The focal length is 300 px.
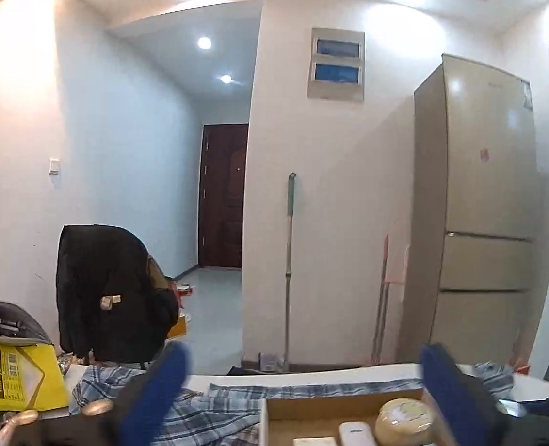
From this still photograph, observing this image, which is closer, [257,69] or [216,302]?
[257,69]

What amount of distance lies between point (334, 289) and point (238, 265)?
9.585 ft

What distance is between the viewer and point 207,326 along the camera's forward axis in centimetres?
235.0

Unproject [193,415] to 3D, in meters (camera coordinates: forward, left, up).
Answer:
(0.330, 0.116, -0.253)

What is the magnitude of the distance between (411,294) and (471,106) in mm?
1034

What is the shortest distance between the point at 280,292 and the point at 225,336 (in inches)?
33.35

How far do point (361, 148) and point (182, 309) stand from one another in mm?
2062

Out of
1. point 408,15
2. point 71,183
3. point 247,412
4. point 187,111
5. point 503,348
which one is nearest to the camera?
point 247,412

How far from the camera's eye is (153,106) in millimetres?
2825

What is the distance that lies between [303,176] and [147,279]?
0.976 meters

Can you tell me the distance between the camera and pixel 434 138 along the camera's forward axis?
122.0cm

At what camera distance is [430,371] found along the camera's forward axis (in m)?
0.085

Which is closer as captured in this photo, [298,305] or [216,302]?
[298,305]

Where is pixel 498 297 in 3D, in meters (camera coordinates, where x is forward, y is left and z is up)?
(1.055, -1.028, -0.317)

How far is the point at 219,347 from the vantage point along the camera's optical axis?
6.568ft

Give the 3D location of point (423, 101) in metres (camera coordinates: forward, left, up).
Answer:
(1.354, -0.763, 0.677)

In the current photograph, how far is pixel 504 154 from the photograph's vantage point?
101.7 cm

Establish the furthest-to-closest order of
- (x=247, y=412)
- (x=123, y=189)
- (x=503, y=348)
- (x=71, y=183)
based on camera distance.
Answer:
(x=123, y=189) → (x=71, y=183) → (x=503, y=348) → (x=247, y=412)

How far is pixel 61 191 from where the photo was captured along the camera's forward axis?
1636mm

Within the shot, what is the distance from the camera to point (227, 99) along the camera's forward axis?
403.0 cm

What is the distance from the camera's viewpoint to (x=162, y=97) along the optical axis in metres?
2.978

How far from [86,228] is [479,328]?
1914mm

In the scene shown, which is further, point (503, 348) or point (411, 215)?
point (411, 215)
